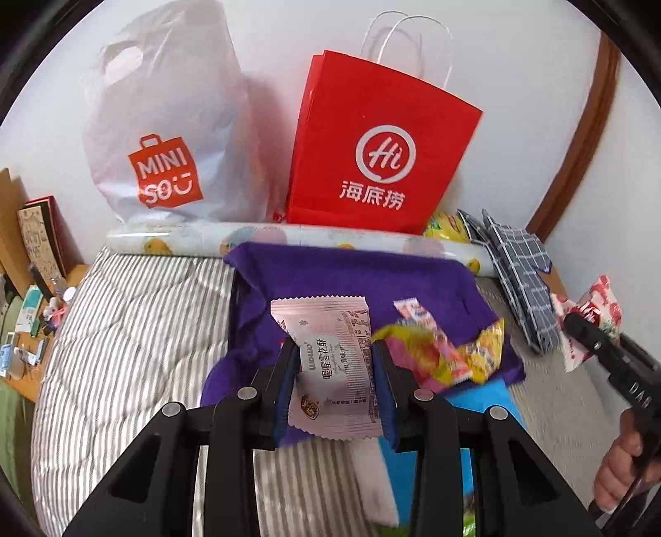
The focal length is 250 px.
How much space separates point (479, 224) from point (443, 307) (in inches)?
10.23

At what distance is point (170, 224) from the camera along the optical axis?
26.5 centimetres

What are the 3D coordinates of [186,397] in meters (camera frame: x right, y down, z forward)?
(-0.130, 0.102, 0.177)

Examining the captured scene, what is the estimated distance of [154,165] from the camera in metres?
0.22

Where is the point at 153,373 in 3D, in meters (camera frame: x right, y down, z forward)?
(-0.169, 0.086, 0.180)

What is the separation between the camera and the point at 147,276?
0.827 feet

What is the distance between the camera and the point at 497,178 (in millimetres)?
467

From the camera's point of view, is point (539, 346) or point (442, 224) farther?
point (442, 224)

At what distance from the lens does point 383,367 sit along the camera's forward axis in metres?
0.09

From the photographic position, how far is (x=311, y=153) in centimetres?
29.4

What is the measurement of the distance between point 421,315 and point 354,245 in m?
0.12

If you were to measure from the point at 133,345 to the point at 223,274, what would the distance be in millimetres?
140

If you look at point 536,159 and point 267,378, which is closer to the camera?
point 267,378

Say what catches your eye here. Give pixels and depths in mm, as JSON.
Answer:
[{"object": "purple cloth tray", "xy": [351, 281], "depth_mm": 329}, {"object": "white plastic bag", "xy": [165, 124], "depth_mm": 184}, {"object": "upright pink packet", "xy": [331, 364], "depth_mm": 114}, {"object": "red paper bag", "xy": [380, 145], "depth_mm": 294}, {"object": "striped bed", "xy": [124, 331], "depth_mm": 196}]

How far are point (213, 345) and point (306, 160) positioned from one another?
0.803 ft

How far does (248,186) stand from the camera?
29.5 centimetres

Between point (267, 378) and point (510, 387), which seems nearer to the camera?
point (267, 378)

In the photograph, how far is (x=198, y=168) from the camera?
0.780 ft
